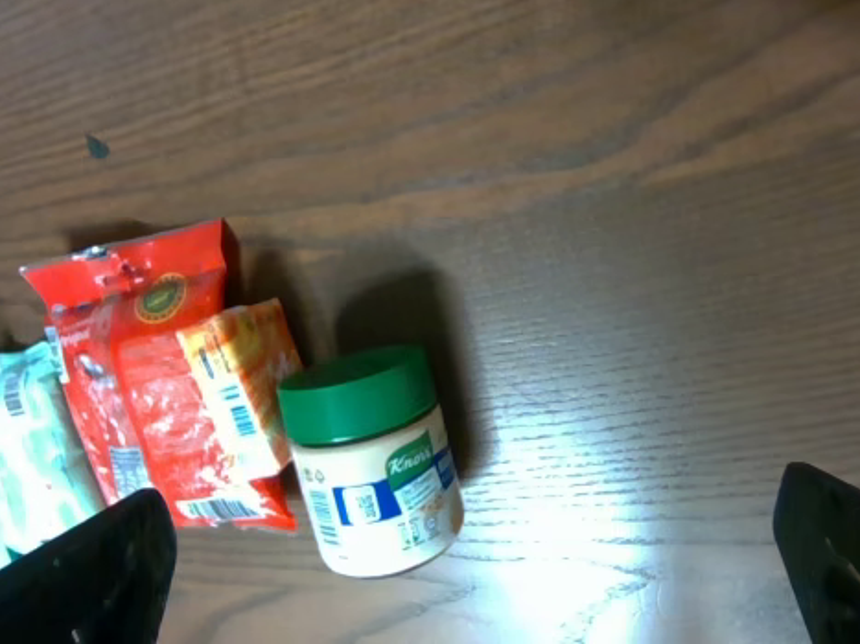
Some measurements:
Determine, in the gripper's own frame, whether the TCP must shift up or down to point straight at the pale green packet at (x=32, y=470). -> down
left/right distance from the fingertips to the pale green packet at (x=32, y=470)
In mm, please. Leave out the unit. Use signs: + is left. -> +248
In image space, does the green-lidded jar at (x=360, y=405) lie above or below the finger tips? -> above
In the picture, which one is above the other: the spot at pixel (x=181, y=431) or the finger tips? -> the spot at pixel (x=181, y=431)
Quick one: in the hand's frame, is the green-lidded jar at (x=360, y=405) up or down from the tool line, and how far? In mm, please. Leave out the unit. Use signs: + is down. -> +59
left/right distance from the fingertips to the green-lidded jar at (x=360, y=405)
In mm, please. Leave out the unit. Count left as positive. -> +39
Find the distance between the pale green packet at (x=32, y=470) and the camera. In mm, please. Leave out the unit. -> 342
